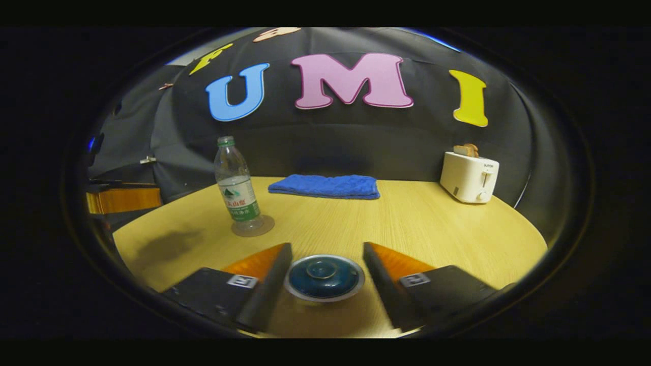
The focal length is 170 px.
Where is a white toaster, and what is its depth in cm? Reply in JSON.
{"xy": [462, 178], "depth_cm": 35.2}
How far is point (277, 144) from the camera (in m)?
0.596
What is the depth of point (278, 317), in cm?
13.1
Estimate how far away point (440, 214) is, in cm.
32.5
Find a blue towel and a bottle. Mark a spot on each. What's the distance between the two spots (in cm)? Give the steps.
Blue towel: pixel (351, 187), depth ≈ 47.5 cm
Bottle: pixel (231, 169), depth ≈ 25.1 cm
Gap in the image plane ≈ 23.9 cm
Depth gap = 47.5 − 25.1 = 22.4 cm
Distance = √(gap in the image plane² + depth gap²) = √(23.9² + 22.4²) = 32.8 cm
